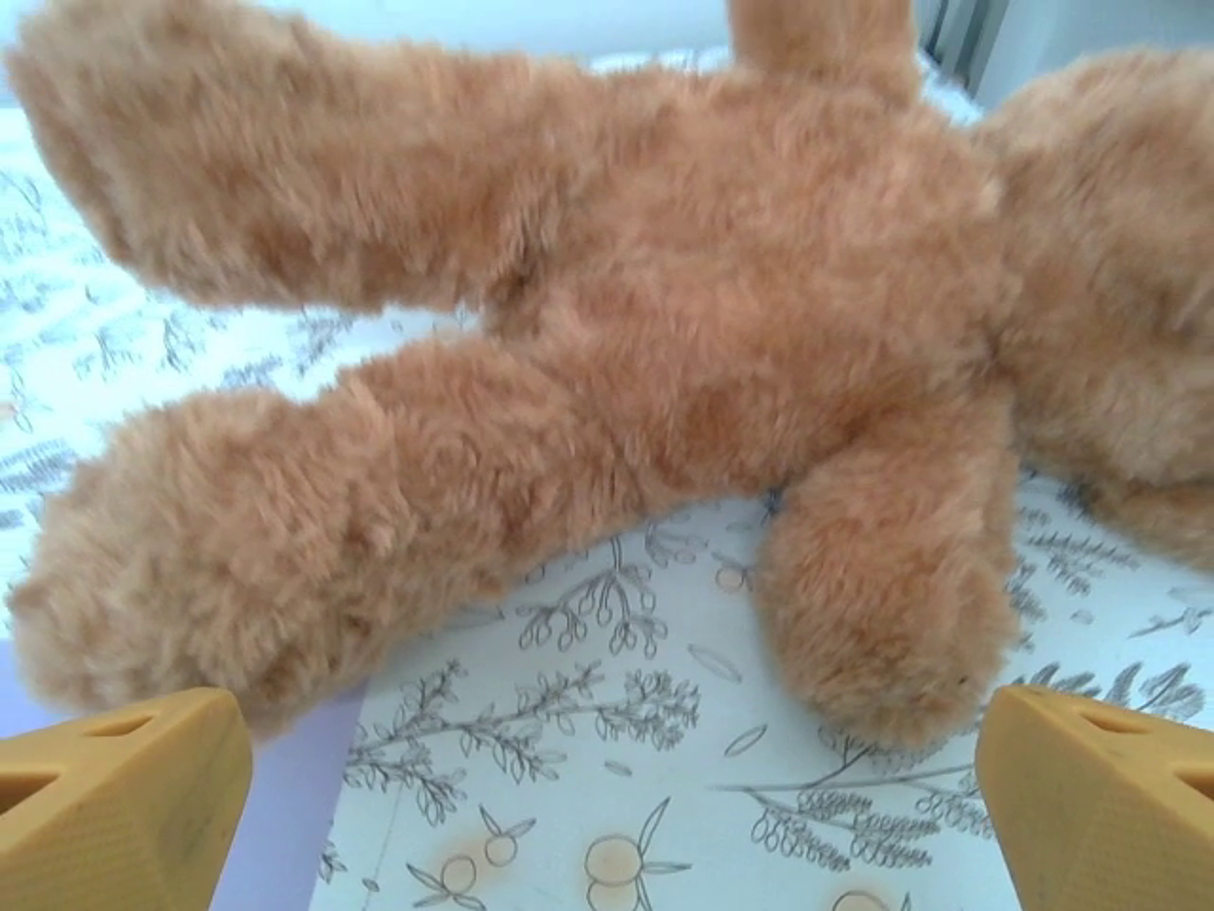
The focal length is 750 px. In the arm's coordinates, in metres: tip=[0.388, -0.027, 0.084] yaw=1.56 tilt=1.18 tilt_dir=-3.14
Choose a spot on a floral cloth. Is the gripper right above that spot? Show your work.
Floral cloth: pixel (596, 748)
Spot straight below the gripper: (624, 866)
Gap right in the picture ≈ -0.006 m
Gap up in the picture ≈ 0.024 m
Picture right, in the arm's axes = (cos(yaw), sin(yaw)) = (cos(1.56), sin(1.56)) = (0.011, 1.000)
Picture up, in the arm's axes = (-sin(yaw), cos(yaw)) = (-1.000, 0.011)
Move = gap right × picture right + gap up × picture up = -0.006 × (0.011, 1.000) + 0.024 × (-1.000, 0.011) = (-0.024, -0.006) m
Goal = tip + move = (0.388, -0.027) + (-0.024, -0.006) = (0.364, -0.033) m
Distance to move = √((-0.024)² + (-0.006)²) = 0.025 m
Lined up (within 0.02 m)? 0.025 ≥ 0.02, so no
